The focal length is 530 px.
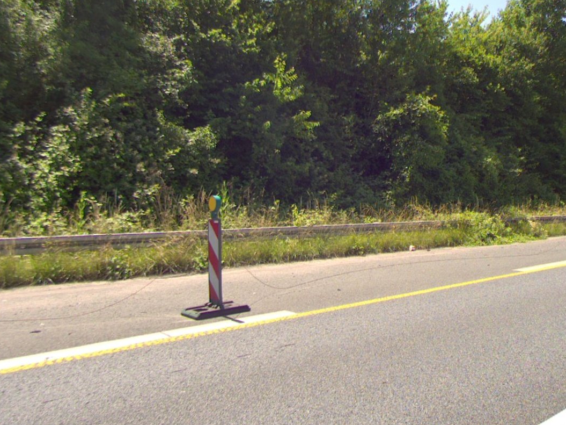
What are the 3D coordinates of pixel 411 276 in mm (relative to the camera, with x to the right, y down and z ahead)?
(2416, 1151, 9855)

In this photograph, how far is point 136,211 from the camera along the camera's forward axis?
43.2ft

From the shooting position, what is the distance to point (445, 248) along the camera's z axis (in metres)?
15.1

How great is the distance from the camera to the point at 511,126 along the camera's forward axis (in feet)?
97.2

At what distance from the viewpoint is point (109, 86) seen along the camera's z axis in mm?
15038

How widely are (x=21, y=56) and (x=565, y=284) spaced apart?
14513mm

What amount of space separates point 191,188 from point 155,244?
402cm

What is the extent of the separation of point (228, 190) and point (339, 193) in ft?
13.2

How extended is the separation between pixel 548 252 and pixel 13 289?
40.6 feet

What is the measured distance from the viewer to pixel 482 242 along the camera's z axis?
16.4 metres

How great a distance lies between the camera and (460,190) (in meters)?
21.7

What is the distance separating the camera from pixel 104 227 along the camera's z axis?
35.7 feet

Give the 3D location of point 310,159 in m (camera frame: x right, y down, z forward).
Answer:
(0.96, -1.70, 17.90)

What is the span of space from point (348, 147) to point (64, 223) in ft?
41.5

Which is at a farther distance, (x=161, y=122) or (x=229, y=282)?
(x=161, y=122)

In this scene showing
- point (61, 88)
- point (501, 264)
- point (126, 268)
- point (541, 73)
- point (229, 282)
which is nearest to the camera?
point (229, 282)

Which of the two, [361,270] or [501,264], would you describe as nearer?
[361,270]

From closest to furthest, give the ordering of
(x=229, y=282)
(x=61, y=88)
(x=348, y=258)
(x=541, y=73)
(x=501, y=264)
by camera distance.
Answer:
(x=229, y=282) < (x=501, y=264) < (x=348, y=258) < (x=61, y=88) < (x=541, y=73)

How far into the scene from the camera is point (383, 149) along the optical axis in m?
21.4

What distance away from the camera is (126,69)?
15.8 m

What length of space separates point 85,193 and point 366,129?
12.8 m

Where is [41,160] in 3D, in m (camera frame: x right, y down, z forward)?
(-5.61, -1.18, 12.96)

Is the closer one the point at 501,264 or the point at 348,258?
the point at 501,264
